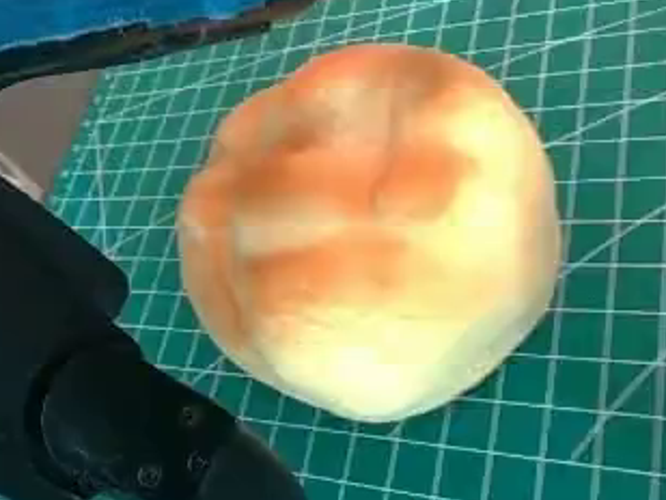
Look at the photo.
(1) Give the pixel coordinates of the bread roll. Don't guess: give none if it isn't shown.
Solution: <371, 229>
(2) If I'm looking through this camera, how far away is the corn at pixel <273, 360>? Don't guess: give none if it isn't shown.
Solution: none
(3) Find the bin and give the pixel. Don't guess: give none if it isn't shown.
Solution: none
